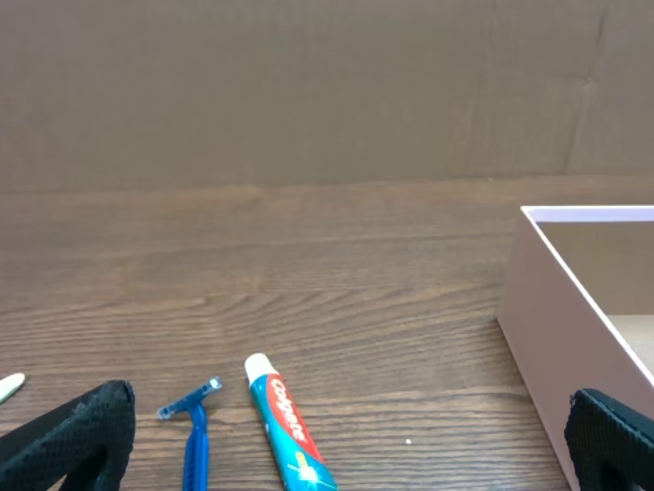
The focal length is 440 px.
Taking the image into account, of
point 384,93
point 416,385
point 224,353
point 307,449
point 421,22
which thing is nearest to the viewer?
point 307,449

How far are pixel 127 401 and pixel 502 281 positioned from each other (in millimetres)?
371

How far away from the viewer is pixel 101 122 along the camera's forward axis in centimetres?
55.4

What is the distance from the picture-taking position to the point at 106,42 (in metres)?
0.506

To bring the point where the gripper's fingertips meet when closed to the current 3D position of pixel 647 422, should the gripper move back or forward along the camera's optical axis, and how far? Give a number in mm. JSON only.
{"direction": "back", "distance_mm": 23}

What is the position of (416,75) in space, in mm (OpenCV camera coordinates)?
(111, -209, 539)

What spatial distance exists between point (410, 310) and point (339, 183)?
279 mm

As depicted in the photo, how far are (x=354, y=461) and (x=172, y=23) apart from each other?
0.481m

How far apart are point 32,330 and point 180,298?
4.53 inches

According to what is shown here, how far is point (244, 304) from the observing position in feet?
1.275

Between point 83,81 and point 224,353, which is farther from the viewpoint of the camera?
point 83,81

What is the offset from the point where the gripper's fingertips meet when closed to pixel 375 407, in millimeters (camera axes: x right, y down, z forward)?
(27, 73, 195)

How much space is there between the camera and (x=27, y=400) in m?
0.307

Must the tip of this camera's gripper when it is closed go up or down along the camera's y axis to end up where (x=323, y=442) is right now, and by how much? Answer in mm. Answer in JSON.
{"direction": "down", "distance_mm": 86}

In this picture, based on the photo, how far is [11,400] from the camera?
0.308 meters

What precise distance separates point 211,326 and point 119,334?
0.238ft

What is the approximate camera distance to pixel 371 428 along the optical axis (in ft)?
0.904

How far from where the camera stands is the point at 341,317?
1.211 ft

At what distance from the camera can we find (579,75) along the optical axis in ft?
1.788

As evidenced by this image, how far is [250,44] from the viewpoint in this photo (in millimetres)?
513

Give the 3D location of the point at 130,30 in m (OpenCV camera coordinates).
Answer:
(-0.217, -0.237, 0.501)

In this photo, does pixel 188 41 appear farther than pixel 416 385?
Yes

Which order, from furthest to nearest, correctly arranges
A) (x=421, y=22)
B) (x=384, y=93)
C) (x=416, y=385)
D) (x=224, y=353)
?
(x=384, y=93), (x=421, y=22), (x=224, y=353), (x=416, y=385)

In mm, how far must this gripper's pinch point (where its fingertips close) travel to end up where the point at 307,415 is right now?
207

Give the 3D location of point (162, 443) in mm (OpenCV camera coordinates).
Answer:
(-99, 121, 274)

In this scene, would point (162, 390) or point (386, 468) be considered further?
point (162, 390)

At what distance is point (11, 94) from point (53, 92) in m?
0.048
